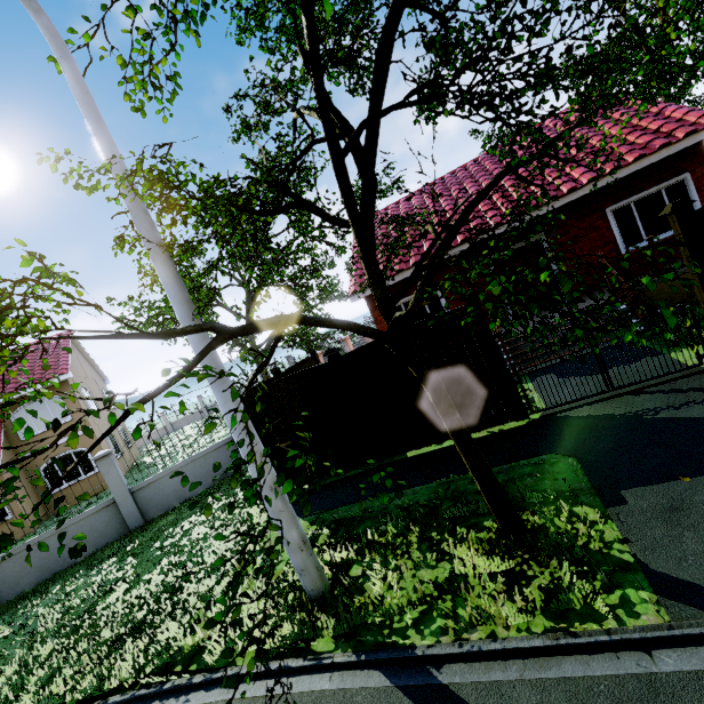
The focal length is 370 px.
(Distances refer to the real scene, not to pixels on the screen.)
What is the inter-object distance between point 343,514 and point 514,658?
11.5ft

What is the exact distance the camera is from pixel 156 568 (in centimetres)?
804

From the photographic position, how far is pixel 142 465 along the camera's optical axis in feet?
71.1

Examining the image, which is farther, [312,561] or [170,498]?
[170,498]

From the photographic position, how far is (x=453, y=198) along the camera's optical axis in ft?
44.3

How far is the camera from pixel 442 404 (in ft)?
13.7

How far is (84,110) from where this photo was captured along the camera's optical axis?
414 cm

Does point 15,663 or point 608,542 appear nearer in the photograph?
point 608,542

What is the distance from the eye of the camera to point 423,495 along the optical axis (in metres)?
5.95

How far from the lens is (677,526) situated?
11.7 feet

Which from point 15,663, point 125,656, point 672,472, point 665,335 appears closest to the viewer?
point 665,335

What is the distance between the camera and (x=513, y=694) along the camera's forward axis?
9.49ft

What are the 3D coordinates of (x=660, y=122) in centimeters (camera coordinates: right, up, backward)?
(833, 621, -982)

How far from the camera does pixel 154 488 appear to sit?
11375mm

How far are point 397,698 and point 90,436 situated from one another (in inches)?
138

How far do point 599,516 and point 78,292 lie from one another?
205 inches

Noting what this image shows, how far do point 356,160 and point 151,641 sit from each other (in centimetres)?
706

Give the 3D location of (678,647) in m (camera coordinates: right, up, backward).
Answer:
(2.41, -2.18, -2.73)

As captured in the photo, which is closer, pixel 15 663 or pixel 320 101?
pixel 320 101

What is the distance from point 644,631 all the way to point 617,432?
306 centimetres

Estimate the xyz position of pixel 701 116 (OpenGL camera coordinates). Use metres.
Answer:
(8.77, 5.94, -9.12)

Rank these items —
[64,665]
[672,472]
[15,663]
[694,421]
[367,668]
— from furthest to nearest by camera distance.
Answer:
[15,663]
[64,665]
[694,421]
[672,472]
[367,668]

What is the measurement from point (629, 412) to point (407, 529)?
12.7ft
